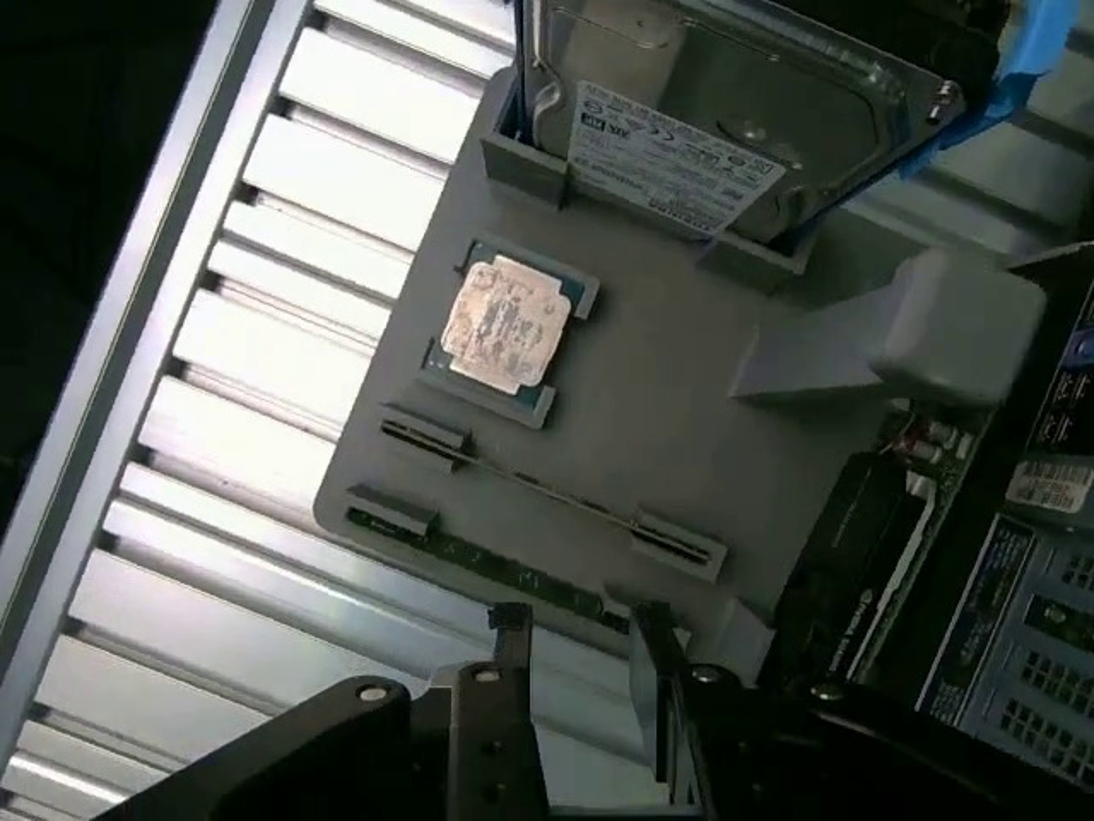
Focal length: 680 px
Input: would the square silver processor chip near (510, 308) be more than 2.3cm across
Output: yep
